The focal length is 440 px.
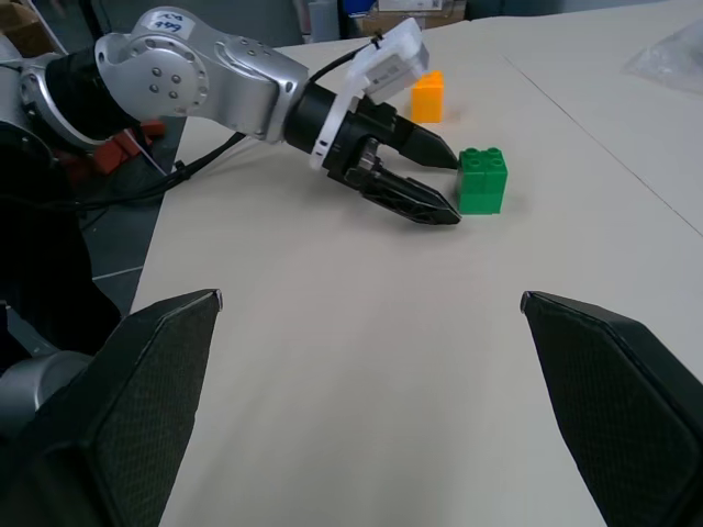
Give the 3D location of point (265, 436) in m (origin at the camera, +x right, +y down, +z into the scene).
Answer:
(-0.039, 0.085, 0.211)

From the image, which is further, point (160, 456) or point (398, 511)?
point (398, 511)

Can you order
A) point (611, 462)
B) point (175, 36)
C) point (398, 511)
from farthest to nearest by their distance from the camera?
1. point (175, 36)
2. point (398, 511)
3. point (611, 462)

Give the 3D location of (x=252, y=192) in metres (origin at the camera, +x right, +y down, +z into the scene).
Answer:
(-0.079, -0.059, 0.366)

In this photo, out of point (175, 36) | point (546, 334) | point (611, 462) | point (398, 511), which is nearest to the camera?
point (611, 462)

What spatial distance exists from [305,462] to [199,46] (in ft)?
0.822

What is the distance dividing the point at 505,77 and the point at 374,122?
0.925 feet

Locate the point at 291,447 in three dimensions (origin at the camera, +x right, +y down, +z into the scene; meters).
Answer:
(-0.026, 0.088, 0.206)

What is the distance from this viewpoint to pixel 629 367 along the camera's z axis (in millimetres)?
65

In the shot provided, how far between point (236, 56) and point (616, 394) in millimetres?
288

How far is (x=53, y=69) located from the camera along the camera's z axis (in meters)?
0.291

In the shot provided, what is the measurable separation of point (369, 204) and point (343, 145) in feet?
0.198

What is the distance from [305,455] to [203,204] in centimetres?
23.2

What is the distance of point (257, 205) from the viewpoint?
1.157 feet

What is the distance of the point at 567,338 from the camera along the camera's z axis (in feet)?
0.272

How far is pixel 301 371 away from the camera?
23.7 cm

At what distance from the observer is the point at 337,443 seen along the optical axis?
0.206 meters

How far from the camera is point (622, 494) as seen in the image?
0.218ft

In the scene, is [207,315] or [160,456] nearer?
[160,456]

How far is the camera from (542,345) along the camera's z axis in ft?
0.308

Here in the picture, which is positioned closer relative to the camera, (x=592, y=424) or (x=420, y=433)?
(x=592, y=424)

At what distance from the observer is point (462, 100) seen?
463mm

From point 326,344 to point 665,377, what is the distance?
7.76 inches
